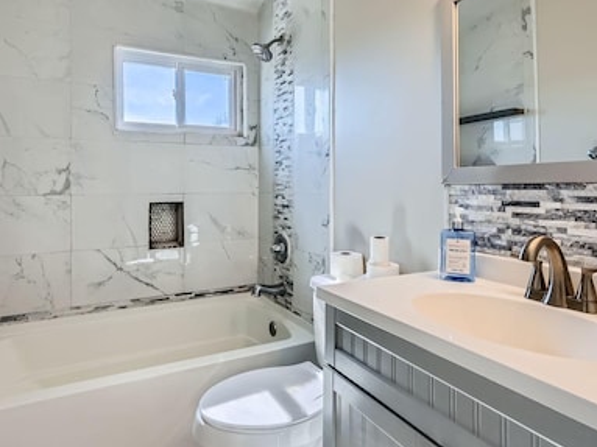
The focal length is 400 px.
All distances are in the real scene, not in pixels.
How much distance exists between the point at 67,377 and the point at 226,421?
1.38 meters

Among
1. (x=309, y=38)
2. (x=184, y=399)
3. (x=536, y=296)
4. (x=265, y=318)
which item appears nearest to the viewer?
(x=536, y=296)

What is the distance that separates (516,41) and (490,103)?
0.18 metres

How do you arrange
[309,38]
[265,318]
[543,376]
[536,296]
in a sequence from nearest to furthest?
1. [543,376]
2. [536,296]
3. [309,38]
4. [265,318]

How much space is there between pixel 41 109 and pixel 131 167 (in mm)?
576

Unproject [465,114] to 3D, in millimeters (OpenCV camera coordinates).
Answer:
(514, -343, 1219)

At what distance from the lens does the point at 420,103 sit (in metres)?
1.37

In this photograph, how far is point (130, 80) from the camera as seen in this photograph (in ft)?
7.79

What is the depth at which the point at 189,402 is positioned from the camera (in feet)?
5.80

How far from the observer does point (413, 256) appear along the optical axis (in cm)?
147

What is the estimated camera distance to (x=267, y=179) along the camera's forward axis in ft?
8.80

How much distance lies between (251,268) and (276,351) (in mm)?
978

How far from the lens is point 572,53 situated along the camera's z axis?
0.96m

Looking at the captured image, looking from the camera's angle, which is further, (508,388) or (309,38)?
(309,38)

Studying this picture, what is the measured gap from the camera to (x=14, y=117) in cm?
210

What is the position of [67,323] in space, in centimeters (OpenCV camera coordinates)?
(-129, 54, 225)

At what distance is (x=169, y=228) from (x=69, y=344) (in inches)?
33.3

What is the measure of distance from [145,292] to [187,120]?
3.73ft

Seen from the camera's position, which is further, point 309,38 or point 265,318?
point 265,318

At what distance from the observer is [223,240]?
108 inches

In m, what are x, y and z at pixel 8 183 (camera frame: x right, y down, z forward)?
(-1.60, -0.23, 2.13)

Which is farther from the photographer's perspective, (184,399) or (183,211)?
(183,211)

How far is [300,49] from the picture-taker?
7.17 feet
